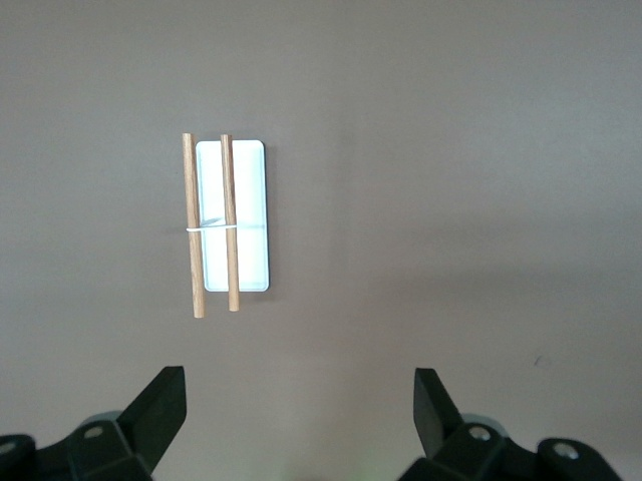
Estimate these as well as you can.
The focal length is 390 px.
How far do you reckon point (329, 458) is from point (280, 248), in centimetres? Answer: Roughly 39.0cm
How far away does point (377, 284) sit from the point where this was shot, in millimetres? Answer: Roughly 641mm
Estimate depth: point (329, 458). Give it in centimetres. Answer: Roughly 69.2cm
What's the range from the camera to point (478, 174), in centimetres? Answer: Roughly 60.9cm
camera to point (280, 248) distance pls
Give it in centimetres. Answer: Roughly 63.7cm
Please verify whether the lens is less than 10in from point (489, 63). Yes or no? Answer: No
